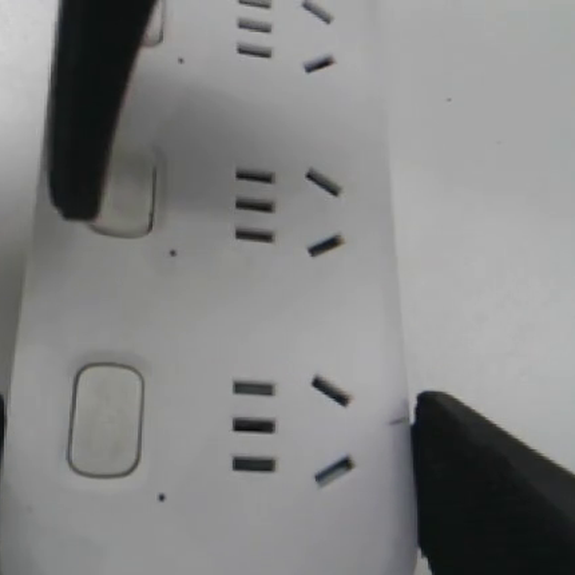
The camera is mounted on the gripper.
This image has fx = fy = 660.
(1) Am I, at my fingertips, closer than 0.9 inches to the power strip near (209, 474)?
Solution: yes
